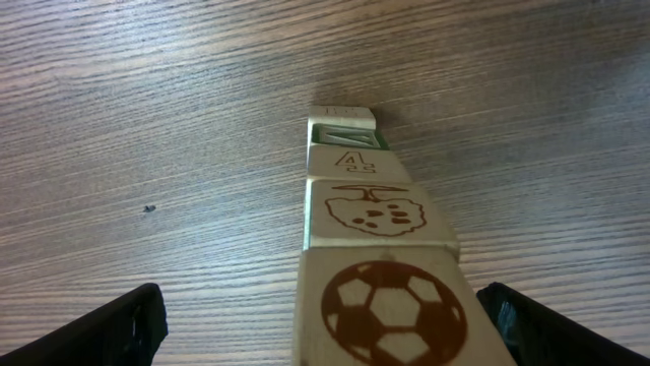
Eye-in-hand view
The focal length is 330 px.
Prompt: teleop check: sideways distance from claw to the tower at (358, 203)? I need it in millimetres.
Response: That's 9 millimeters to the right.

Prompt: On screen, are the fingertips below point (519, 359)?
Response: No.

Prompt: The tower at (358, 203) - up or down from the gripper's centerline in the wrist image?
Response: Up, toward the tower at (358, 203).

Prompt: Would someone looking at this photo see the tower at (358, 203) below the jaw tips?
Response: No.

